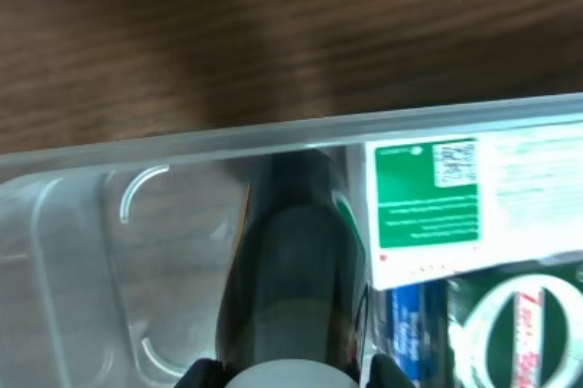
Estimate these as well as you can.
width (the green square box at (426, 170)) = 3 cm
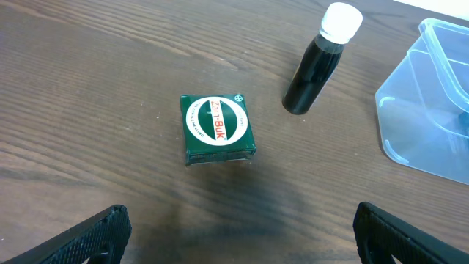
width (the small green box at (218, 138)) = 6 cm
